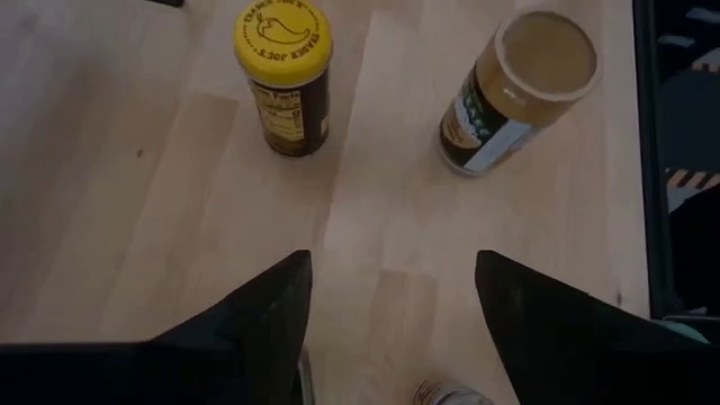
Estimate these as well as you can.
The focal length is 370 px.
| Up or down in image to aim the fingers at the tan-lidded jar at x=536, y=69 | Up |
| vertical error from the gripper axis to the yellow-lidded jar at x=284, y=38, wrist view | 7.2 centimetres up |
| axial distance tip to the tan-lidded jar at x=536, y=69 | 10.2 centimetres |
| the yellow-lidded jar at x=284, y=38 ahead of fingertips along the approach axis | 9.8 centimetres |
